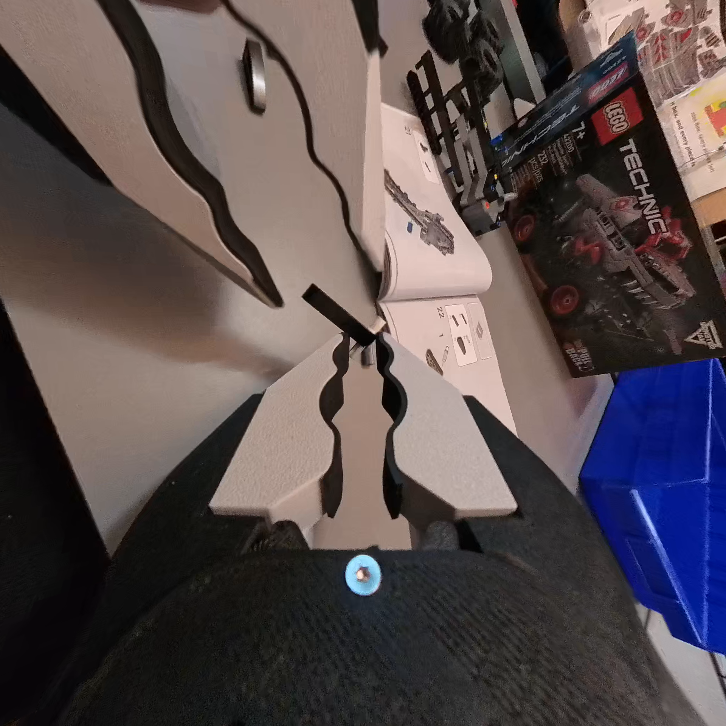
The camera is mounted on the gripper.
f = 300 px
Let me know the depth of the black beam at (338, 316). No need to be exact.
Depth: 5 inches.
Which object, pixel (166, 289) or pixel (354, 198), has more distance to the camera?
The farther one is pixel (166, 289).
Which is the far one, pixel (599, 331) or pixel (60, 86)?
It would be pixel (599, 331).
how far pixel (599, 331) from the black beam at (338, 316)
No need to be exact.
Somewhere around 14 inches.
Find the depth of pixel (82, 88). No need to be exact.
3 inches.
distance camera pixel (72, 95)
No need to be exact.
The depth is 3 inches.
What's the camera's distance to pixel (603, 362)? No need to be exact.
14 inches from the camera.
Pixel (82, 88) is how far from pixel (166, 289)? No need to be exact.
Around 3 inches.
